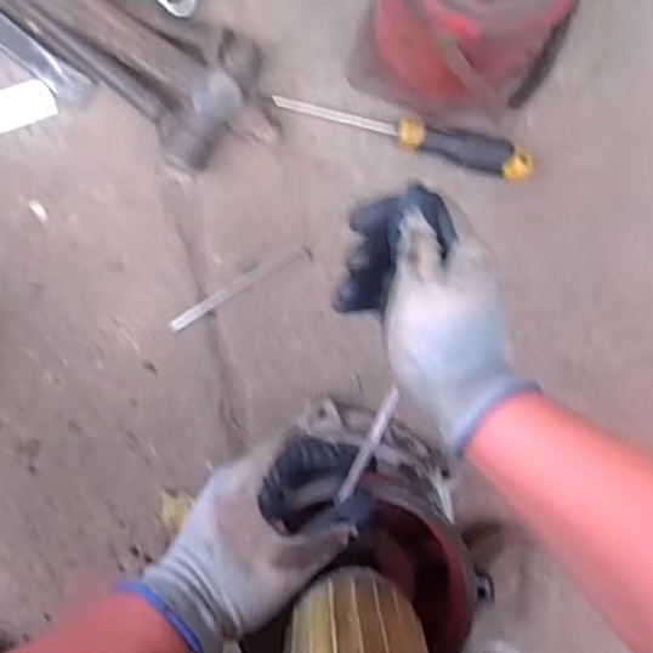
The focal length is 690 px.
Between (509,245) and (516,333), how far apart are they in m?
0.079

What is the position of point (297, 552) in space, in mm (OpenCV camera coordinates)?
(-17, 138, 419)

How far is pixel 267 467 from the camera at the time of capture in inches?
17.56

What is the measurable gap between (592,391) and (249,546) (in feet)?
1.190

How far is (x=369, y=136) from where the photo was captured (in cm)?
61.5

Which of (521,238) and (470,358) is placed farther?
(521,238)

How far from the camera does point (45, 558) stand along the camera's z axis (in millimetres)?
670

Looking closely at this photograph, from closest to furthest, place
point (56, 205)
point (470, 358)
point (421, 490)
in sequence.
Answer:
1. point (470, 358)
2. point (421, 490)
3. point (56, 205)

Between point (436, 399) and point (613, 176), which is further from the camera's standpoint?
point (613, 176)

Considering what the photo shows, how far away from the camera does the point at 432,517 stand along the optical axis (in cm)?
45.5

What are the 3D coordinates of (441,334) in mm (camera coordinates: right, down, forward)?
(66, 5, 393)

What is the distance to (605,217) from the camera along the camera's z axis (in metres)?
0.609

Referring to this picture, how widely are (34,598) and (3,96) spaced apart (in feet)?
1.580

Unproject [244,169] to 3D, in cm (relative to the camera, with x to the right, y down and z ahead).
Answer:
(-7.3, -13.9, 61.0)

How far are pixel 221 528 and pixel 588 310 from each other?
384 millimetres

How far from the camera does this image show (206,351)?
634 millimetres

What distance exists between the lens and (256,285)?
2.045 ft

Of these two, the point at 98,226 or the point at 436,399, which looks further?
the point at 98,226

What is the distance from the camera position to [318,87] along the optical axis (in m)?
0.602

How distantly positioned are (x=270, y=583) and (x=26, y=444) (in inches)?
14.07

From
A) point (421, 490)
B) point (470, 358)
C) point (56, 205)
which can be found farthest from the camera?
point (56, 205)

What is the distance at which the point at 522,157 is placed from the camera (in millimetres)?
578

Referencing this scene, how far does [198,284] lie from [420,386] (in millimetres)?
294
